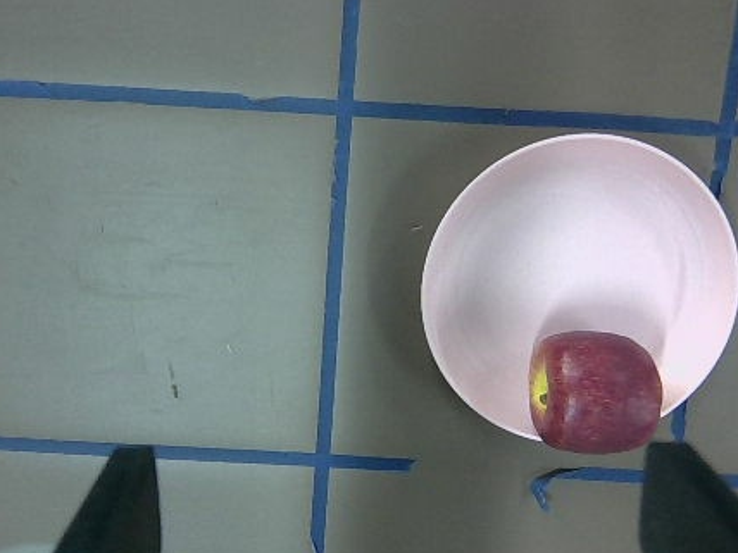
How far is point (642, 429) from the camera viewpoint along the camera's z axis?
18.53 inches

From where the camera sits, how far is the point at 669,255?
0.520 meters

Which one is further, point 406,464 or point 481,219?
point 406,464

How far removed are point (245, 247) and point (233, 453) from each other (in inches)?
5.63

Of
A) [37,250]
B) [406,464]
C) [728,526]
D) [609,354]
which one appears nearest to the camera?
[728,526]

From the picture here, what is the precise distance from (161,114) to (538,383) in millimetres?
285

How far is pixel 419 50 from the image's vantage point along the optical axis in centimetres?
49.3

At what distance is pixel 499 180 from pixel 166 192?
20.7 cm

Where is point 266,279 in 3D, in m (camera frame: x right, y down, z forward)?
(-0.066, 0.002, 0.520)

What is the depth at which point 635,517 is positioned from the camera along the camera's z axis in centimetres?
56.6

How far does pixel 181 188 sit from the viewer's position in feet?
1.657

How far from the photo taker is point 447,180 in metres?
0.511

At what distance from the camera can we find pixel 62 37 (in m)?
0.483

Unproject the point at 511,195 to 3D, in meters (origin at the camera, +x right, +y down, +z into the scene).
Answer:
(0.088, -0.050, 0.504)

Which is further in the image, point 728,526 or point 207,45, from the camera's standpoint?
point 207,45

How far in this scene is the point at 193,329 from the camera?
0.525 metres

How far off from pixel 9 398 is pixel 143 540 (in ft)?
1.477

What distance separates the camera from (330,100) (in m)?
0.497

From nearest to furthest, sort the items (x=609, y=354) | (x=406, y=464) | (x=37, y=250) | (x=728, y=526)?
(x=728, y=526) → (x=609, y=354) → (x=37, y=250) → (x=406, y=464)

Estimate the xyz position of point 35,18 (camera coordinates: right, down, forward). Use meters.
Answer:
(-0.202, -0.157, 0.479)

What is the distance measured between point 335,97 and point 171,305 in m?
0.170

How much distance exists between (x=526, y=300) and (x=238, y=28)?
0.814 ft

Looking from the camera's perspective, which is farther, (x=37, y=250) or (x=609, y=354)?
(x=37, y=250)
